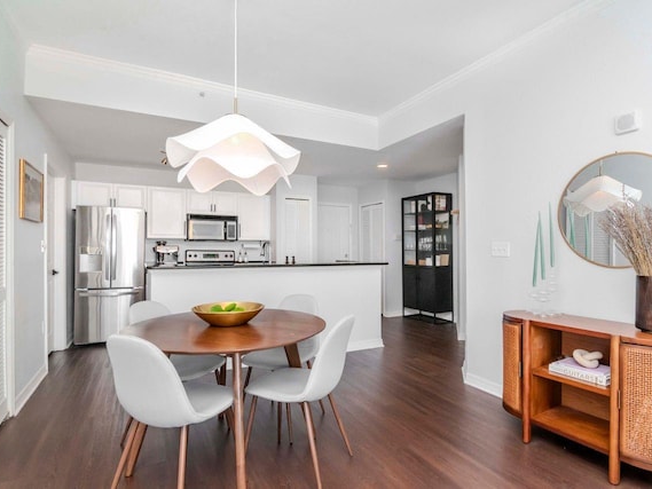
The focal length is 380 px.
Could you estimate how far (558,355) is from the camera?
8.13ft

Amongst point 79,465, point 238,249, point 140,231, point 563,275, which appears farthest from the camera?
point 238,249

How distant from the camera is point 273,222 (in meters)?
6.19

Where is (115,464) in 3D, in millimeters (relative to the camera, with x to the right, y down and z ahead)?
(-1118, 1167, 2055)

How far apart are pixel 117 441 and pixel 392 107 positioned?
3721mm

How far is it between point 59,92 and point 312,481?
3319 mm

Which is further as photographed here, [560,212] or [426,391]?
[426,391]

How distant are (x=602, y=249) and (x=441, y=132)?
1.95 meters

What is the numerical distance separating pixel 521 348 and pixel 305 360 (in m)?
1.39

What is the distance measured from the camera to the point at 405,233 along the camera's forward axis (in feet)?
21.5

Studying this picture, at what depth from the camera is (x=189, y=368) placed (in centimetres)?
237

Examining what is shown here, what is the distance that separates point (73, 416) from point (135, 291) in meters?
2.46

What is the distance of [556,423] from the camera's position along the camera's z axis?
2.21m

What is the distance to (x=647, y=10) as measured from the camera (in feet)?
7.03

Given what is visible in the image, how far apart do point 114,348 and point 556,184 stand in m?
2.78

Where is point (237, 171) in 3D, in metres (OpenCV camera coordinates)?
(-0.48, -0.40, 2.08)

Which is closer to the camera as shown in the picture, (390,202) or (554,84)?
(554,84)

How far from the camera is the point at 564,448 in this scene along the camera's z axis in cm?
220

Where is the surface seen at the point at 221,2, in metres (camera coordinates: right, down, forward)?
(-0.65, -1.51, 2.41)

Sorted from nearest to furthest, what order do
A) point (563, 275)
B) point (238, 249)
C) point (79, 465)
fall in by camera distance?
point (79, 465)
point (563, 275)
point (238, 249)

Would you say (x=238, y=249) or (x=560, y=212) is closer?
(x=560, y=212)

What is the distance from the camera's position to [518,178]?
9.39 ft

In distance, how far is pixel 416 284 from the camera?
6.27m
